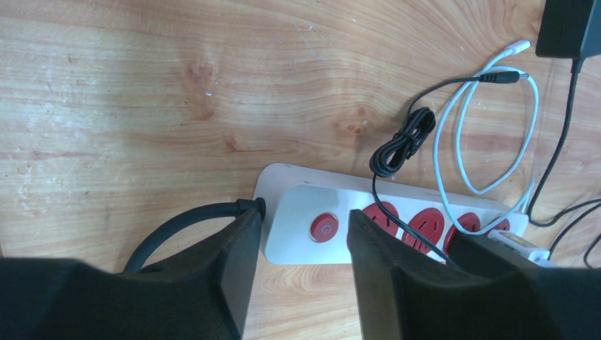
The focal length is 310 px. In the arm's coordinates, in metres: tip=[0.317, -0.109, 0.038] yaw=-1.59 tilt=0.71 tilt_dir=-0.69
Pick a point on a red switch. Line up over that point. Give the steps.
Red switch: at (324, 228)
Where the gripper would land: (304, 211)
Gap right in the image ≈ 0.011 m
Gap up in the image ≈ -0.012 m
Image right, in the arm's axes = (cos(yaw), sin(yaw)) = (cos(-1.59), sin(-1.59)) = (-0.019, -1.000)
Image up, in the arm's axes = (-sin(yaw), cos(yaw)) = (1.000, -0.019)
Move = gap right · image right + gap up · image up = 0.011 · (-0.019, -1.000) + (-0.012) · (1.000, -0.019) = (-0.012, -0.011) m
Goal = tip + move = (0.317, -0.109) + (-0.012, -0.011) = (0.305, -0.120) m
Distance to move = √((-0.012)² + (-0.011)²) = 0.016 m
Lined up before moving (within 0.02 m)? 0.016 < 0.02, so yes
